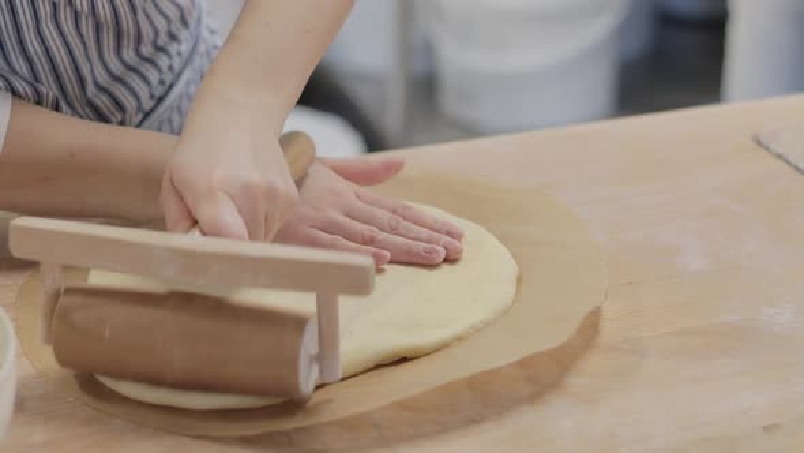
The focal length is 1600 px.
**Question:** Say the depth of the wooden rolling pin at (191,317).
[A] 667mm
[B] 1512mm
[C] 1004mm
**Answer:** C

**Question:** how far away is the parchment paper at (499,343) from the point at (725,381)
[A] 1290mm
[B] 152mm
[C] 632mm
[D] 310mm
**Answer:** B

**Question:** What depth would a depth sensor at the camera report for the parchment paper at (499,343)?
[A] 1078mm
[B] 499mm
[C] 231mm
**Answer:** A

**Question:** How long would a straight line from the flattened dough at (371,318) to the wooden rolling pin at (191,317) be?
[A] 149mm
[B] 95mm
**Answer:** A

